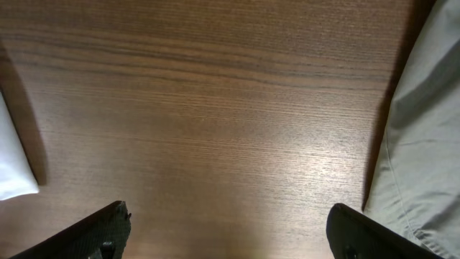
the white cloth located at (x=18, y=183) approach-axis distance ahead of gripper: 15.4 centimeters
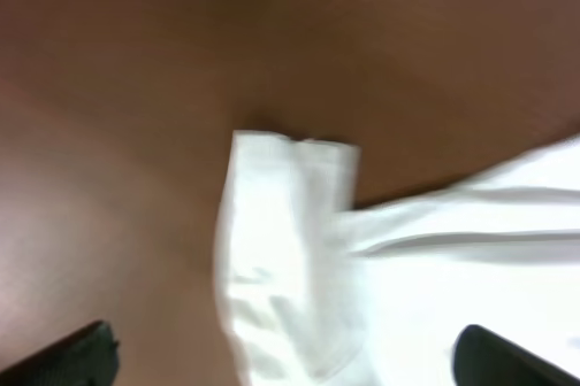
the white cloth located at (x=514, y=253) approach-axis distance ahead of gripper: 16.4 centimeters
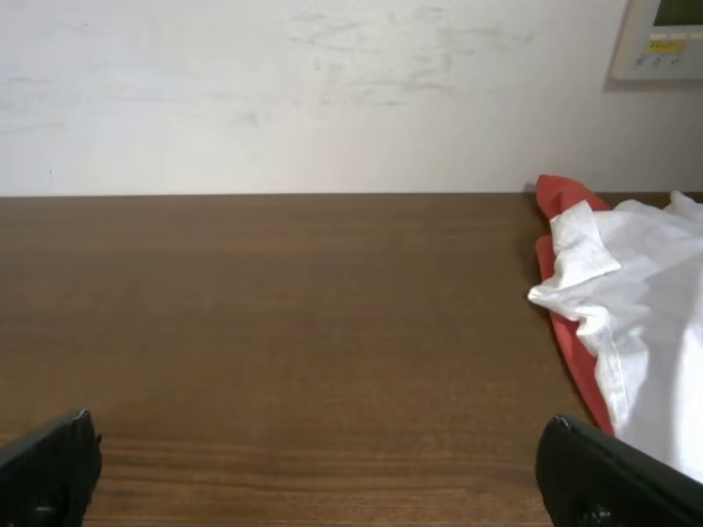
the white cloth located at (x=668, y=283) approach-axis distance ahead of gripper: 23.9 centimeters
